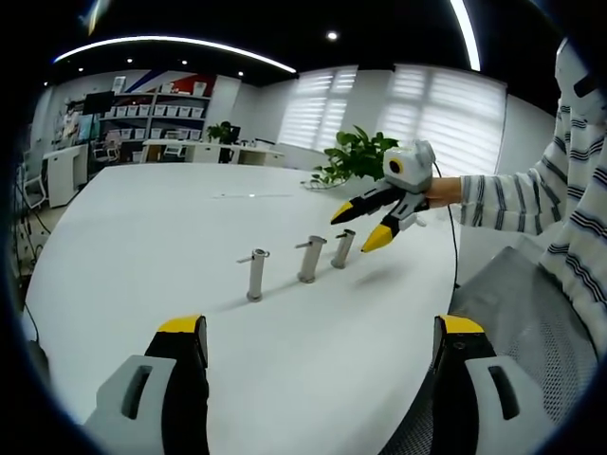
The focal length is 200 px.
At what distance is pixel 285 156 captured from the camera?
3953 millimetres

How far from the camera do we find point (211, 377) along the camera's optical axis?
0.114 metres

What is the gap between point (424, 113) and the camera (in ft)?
6.775

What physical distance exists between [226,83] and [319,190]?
531.3 cm

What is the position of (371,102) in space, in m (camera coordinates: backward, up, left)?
(-2.564, 1.989, -0.831)

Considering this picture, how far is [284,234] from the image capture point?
1.301 ft

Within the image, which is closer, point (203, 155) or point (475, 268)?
point (475, 268)

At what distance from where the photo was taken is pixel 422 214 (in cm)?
118.1

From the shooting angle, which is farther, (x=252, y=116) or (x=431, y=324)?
(x=252, y=116)

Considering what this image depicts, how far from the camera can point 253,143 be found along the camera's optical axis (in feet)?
12.115

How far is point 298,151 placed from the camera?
3.708 metres

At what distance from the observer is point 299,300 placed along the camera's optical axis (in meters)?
0.237

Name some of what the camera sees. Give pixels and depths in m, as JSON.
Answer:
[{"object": "potted plant", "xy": [355, 156], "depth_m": 0.885}]

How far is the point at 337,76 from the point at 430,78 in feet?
5.819

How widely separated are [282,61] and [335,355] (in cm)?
500.7

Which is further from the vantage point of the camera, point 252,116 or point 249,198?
point 252,116

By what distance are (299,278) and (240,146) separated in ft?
11.396

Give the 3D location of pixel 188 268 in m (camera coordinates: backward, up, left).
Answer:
(-0.223, -0.049, 0.171)
